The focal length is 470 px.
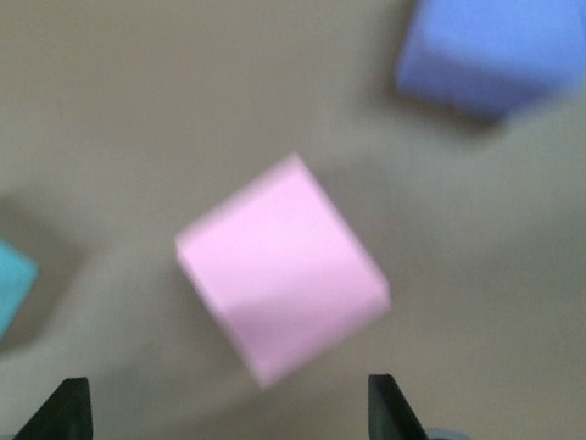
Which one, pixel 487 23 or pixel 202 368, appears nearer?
pixel 487 23

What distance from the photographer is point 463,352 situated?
0.770ft

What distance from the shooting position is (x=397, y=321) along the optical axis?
0.236 metres

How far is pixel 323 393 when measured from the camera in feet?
0.781

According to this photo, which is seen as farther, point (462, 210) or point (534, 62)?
point (462, 210)

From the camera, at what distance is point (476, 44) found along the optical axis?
0.575 feet

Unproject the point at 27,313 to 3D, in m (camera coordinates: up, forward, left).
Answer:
(-0.051, 0.247, 0.144)

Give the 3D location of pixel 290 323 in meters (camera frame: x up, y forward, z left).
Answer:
(-0.039, 0.177, 0.001)

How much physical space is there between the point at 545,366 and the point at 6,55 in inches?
12.66

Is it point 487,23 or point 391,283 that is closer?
point 487,23

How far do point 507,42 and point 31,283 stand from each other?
0.821ft

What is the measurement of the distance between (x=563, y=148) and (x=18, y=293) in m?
0.282

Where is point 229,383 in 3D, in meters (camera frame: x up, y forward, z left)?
(-0.083, 0.240, 0.033)

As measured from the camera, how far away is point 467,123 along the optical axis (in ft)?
0.763

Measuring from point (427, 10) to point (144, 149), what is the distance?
15.0 cm

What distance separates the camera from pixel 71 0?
24.5 cm

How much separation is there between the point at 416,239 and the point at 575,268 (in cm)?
7.5

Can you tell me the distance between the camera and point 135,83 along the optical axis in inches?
9.57

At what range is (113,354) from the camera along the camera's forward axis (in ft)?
0.801

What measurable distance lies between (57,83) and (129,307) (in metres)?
0.127

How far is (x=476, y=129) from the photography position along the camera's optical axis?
23.3cm
